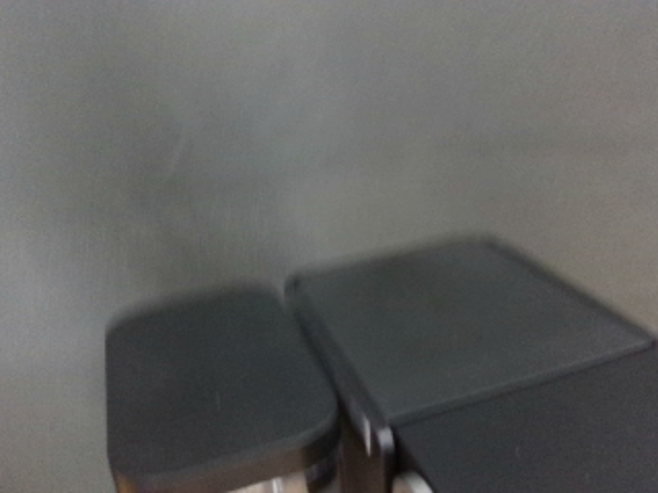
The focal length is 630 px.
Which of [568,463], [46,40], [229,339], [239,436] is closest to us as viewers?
[568,463]

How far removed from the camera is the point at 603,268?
1.576ft

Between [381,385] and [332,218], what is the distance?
20.7 cm

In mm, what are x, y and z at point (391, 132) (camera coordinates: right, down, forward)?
(34, -74, 409)

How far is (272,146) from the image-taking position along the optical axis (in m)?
0.39

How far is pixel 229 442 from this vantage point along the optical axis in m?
0.20

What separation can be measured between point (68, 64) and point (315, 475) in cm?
26.0

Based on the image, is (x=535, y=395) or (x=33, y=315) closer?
(x=535, y=395)

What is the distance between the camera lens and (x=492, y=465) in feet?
0.61

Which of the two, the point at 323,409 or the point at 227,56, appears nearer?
the point at 323,409

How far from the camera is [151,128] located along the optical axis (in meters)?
0.37

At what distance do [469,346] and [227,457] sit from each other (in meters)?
0.10

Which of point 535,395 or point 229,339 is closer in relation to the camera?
point 535,395

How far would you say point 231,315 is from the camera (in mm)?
278

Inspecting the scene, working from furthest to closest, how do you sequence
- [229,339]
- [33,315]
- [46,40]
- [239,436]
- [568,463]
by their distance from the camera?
[33,315]
[46,40]
[229,339]
[239,436]
[568,463]

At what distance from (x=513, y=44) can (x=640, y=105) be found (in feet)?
0.34

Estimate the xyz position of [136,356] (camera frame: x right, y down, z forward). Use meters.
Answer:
(-0.081, 0.044, 0.254)

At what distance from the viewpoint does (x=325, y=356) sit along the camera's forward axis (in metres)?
0.24

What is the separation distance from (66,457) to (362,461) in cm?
30.0

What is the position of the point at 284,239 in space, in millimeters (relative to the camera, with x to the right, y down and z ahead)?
(-36, -4, 413)

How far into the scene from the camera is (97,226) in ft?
1.25

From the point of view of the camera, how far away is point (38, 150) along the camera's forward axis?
35.8cm

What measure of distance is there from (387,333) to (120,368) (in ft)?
0.35
